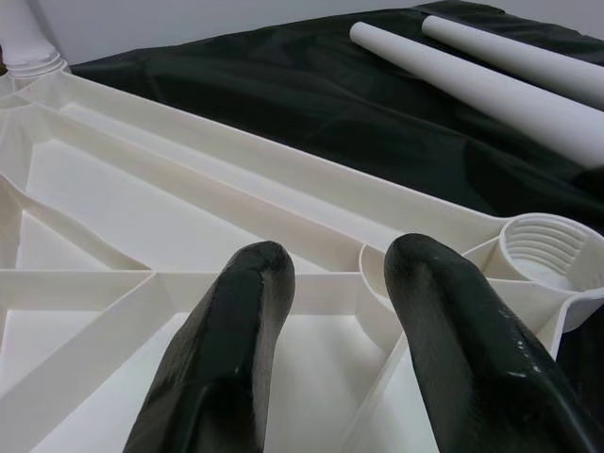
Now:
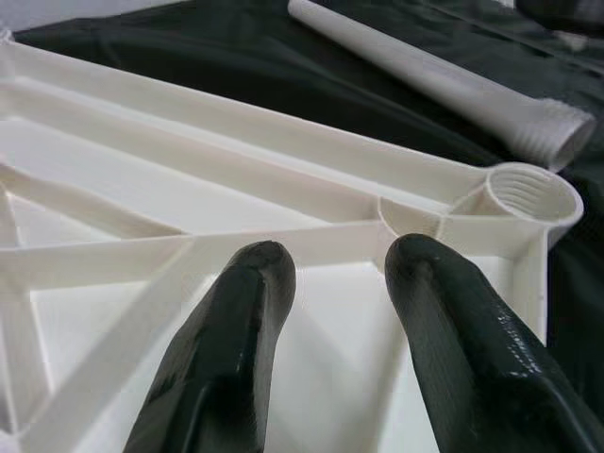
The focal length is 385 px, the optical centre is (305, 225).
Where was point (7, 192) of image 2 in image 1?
[22, 211]
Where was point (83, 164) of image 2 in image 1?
[97, 187]
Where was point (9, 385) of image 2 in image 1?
out of view
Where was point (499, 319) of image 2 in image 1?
on the gripper
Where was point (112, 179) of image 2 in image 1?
[117, 204]
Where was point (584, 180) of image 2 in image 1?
out of view
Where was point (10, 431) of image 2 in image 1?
out of view
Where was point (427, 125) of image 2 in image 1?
[459, 164]
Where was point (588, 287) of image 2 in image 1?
out of view
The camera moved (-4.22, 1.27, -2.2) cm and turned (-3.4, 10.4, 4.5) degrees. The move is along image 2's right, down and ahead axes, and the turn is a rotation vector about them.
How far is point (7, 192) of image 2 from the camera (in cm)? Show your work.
Same point in image 1: (22, 211)
Lens distortion: small
With the camera's turn undone = (22, 211) rotated by (3.4, -10.4, -4.5) degrees = (-106, 213)
Parallax in x = -106 - 7 = -113 px
Pixels from centre = -106 - 305 = -411 px
Depth = (focal length × move right - pixels from centre × move ahead) / parallax = (385 × (-4.22) - (-411) × (-2.2)) / (-113) = (-1624.7 - 904.2) / (-113) = -2528.9 / (-113) = 22.4 cm
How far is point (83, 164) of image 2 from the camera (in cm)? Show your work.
Same point in image 1: (97, 187)
Lens distortion: small
With the camera's turn undone = (97, 187) rotated by (3.4, -10.4, -4.5) degrees = (-10, 179)
Parallax in x = -10 - 83 = -93 px
Pixels from centre = -10 - 305 = -315 px
Depth = (focal length × move right - pixels from centre × move ahead) / parallax = (385 × (-4.22) - (-315) × (-2.2)) / (-93) = (-1624.7 - 693) / (-93) = -2317.7 / (-93) = 24.9 cm
